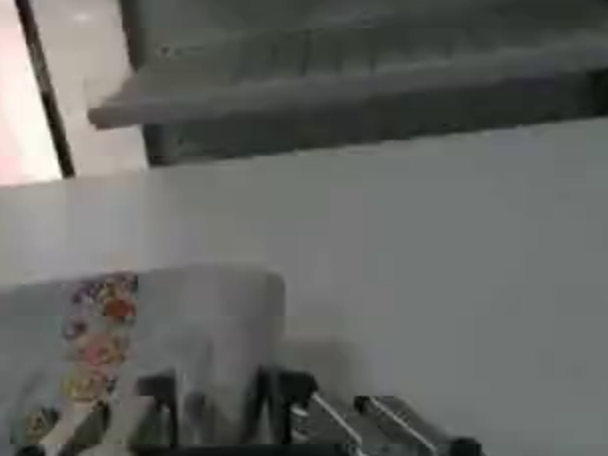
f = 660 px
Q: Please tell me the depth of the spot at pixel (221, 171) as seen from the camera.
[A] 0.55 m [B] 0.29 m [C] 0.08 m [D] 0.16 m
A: [A] 0.55 m
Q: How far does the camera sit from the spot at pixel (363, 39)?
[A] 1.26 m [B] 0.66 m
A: [A] 1.26 m
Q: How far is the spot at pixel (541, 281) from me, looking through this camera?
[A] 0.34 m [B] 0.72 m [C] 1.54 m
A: [A] 0.34 m
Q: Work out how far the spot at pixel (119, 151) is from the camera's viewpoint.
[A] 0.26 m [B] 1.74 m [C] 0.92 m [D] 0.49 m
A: [B] 1.74 m
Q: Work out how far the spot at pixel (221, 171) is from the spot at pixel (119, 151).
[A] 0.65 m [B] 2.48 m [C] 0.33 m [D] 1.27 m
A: [D] 1.27 m
